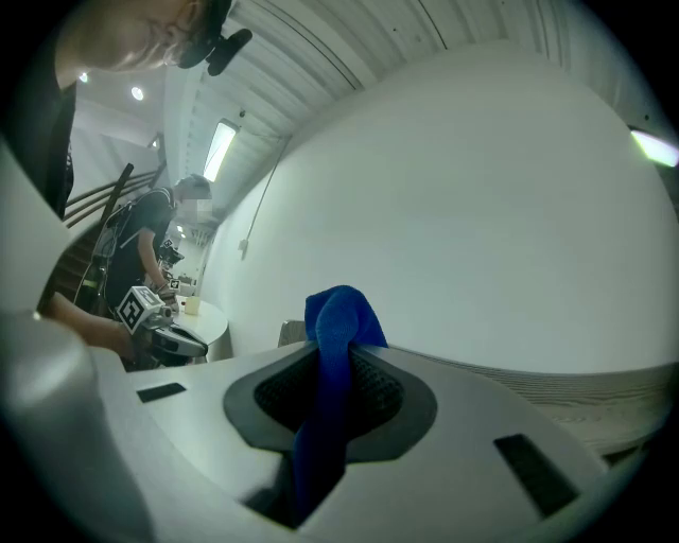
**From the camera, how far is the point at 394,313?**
about 32.1 cm

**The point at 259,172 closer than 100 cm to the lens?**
no

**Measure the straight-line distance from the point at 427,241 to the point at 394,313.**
about 16.9 cm

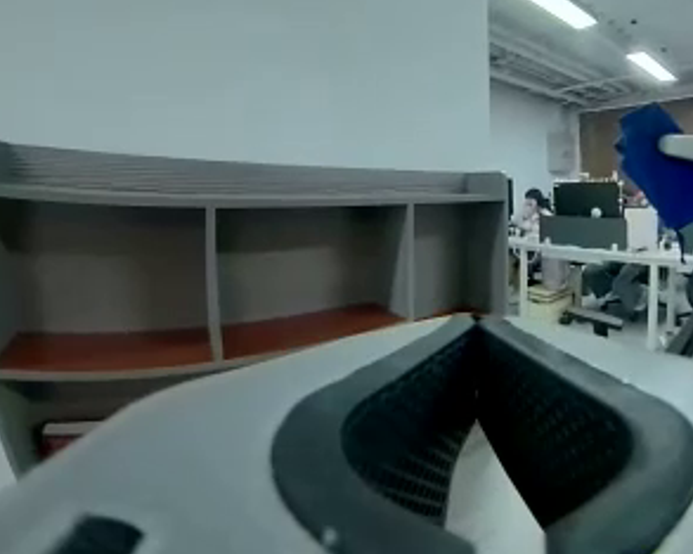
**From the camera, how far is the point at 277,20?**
about 56.1 cm

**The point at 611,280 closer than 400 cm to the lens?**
yes

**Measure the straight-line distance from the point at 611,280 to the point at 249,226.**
about 334.8 cm

